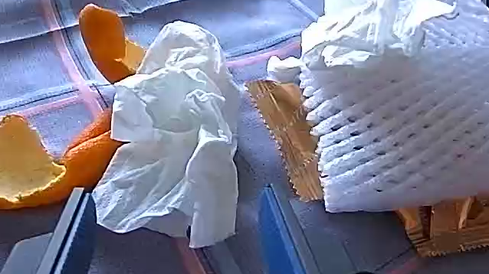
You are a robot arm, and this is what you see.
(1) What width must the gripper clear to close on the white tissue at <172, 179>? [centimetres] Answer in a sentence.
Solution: The width across the white tissue at <172, 179> works out to 4.7 centimetres.
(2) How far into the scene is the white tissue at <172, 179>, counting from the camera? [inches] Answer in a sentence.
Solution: Measured from the camera, the white tissue at <172, 179> is 6.6 inches away.
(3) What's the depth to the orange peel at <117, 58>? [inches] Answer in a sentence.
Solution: The camera is separated from the orange peel at <117, 58> by 8.7 inches.
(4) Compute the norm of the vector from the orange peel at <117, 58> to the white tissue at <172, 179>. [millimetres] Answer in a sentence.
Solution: The straight-line distance between the orange peel at <117, 58> and the white tissue at <172, 179> is 74 millimetres.
